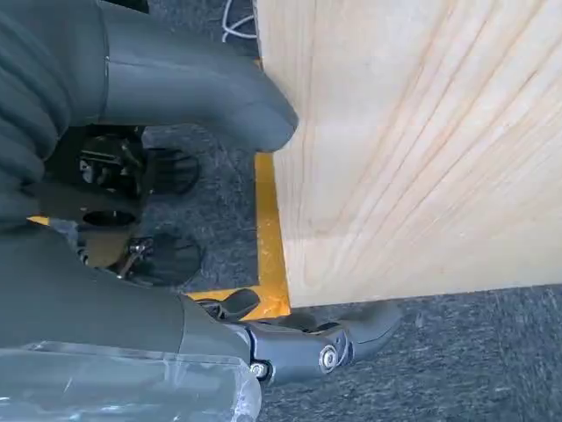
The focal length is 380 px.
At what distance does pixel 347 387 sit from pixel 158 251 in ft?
1.327

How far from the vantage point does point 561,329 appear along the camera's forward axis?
661 mm

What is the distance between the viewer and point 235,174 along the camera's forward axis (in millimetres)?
769

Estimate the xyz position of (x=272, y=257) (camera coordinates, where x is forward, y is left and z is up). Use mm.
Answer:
(708, 15, -86)

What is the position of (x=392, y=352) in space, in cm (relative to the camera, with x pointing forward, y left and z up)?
(65.4, -19.7, -24.9)

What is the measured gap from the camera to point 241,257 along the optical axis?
2.323 ft

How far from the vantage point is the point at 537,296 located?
26.85 inches

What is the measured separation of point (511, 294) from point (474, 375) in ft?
0.553

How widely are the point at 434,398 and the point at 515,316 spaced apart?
0.216m

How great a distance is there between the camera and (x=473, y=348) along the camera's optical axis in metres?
0.653

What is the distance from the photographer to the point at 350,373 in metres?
0.644

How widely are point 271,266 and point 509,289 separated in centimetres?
44.9

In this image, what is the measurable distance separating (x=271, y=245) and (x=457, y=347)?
0.379 meters

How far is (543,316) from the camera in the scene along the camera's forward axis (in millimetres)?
670

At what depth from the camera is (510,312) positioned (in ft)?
2.209

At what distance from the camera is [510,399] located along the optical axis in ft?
2.046

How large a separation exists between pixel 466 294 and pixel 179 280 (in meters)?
0.526

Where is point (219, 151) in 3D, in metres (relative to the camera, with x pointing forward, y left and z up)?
(0.788, 0.124, 0.121)
